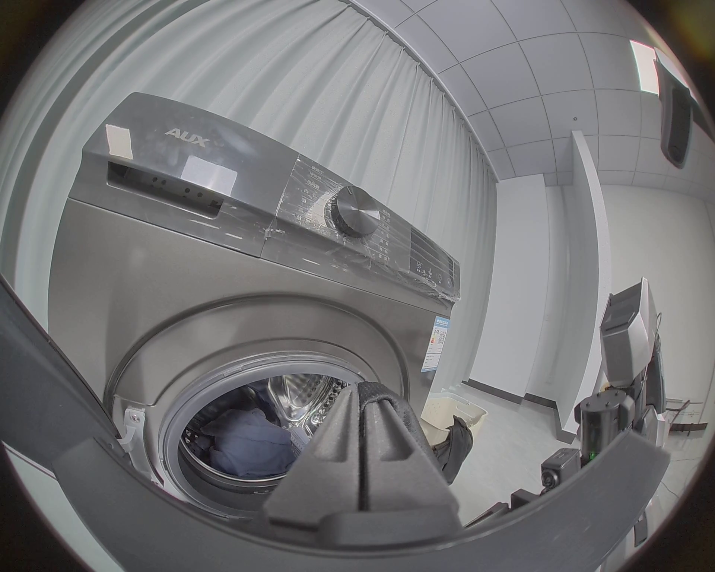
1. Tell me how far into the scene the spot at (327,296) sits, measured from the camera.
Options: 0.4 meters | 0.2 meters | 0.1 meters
0.2 meters
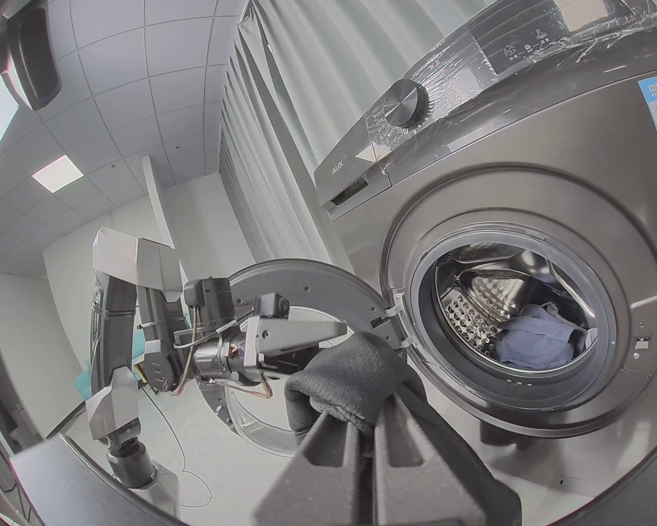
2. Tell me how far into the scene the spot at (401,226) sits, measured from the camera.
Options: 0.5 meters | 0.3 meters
0.3 meters
